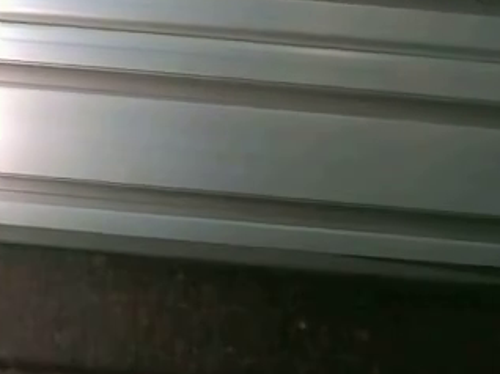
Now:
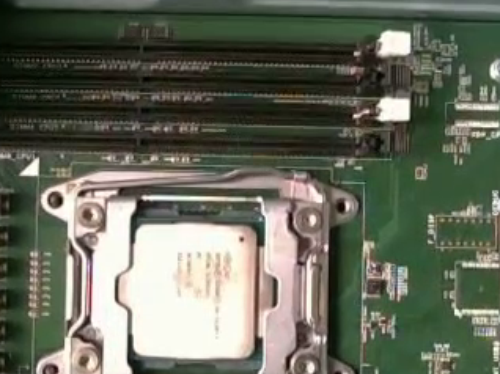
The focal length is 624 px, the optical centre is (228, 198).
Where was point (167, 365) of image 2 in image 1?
out of view
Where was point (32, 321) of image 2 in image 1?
out of view
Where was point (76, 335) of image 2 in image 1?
out of view
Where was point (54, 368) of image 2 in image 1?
out of view
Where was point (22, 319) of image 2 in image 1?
out of view
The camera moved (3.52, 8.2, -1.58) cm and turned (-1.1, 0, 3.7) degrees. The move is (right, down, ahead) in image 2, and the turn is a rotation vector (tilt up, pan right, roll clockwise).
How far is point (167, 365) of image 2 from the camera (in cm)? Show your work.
In image 1: out of view, so can't triangulate
Depth ≈ 19.8 cm
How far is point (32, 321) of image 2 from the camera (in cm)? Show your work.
In image 1: out of view, so can't triangulate
Depth ≈ 20.3 cm
